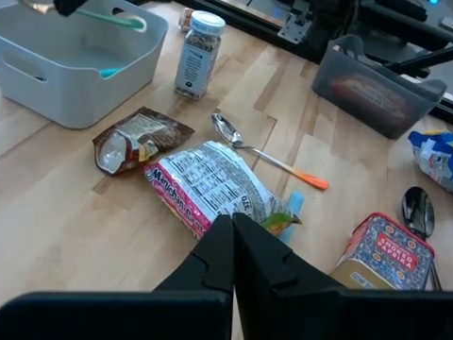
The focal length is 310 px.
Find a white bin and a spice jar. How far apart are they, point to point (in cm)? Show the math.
White bin: at (58, 81), depth: about 29.3 cm
Spice jar: at (202, 39), depth: about 38.3 cm
Offset across the image: about 16.1 cm
Depth offset = 38.3 - 29.3 = 9.0 cm
Straight-line distance = sqrt(offset across the image^2 + depth offset^2) = sqrt(16.1^2 + 9.0^2) = 18.4 cm
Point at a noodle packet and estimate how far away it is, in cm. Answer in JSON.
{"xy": [147, 133], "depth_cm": 34.9}
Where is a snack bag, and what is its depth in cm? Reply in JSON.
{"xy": [447, 161], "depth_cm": 39.8}
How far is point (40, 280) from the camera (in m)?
0.23
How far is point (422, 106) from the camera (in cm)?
45.9
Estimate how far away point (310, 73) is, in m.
0.62
